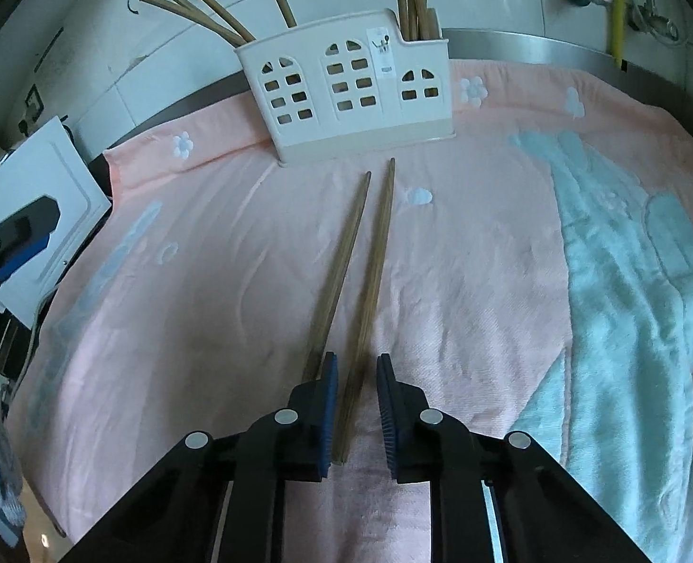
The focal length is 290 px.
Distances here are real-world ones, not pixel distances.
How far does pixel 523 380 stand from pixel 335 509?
99 millimetres

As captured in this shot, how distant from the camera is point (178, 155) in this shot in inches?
15.10

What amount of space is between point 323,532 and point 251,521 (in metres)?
0.07

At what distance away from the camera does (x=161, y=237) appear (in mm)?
272

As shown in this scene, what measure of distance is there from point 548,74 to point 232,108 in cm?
41.8

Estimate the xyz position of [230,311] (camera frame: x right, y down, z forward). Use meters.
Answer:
(-0.074, 0.019, 0.176)

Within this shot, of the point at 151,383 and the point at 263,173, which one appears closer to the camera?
the point at 151,383

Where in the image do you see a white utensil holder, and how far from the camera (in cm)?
(350,85), 22.5 cm

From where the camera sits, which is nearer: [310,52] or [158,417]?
[158,417]

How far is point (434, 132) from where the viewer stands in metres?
0.26

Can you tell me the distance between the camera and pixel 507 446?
6.0 cm

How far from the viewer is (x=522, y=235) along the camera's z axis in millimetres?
161

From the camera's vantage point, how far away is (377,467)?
0.10 metres

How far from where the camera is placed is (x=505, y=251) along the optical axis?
156 mm

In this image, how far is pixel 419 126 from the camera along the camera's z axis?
25.6 cm

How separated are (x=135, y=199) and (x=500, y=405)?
22.43 inches

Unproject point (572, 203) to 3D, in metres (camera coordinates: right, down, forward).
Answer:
(0.173, -0.062, 0.169)

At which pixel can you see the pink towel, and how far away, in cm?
[473,275], 15.1 cm

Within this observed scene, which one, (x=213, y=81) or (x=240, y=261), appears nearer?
(x=240, y=261)
